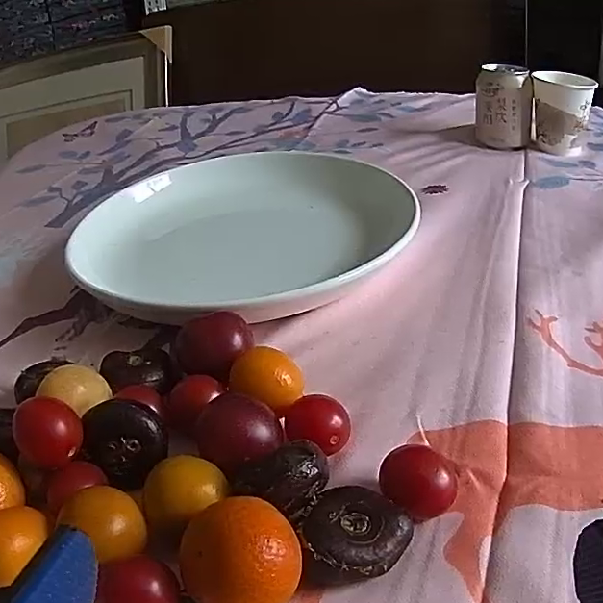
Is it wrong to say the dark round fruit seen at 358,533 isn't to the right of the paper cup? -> No.
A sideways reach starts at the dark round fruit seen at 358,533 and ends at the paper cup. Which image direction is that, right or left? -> Right.
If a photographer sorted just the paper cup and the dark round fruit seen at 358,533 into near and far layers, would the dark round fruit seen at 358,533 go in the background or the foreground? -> The foreground.
